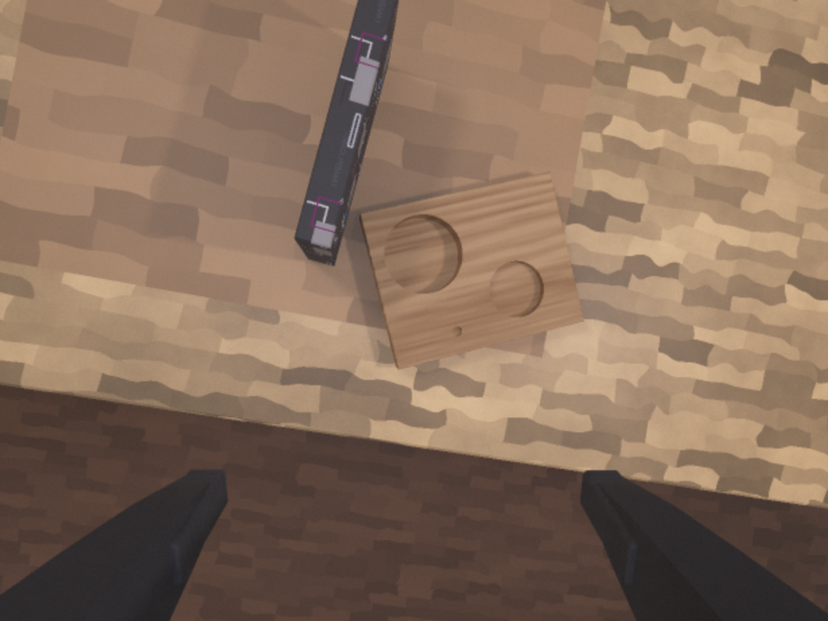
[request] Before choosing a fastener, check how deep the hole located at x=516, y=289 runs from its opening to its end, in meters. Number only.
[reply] 0.007
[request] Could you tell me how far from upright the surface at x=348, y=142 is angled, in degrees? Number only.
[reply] 90
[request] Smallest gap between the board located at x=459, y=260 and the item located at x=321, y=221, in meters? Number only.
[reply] 0.007
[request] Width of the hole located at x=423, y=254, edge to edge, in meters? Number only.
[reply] 0.050
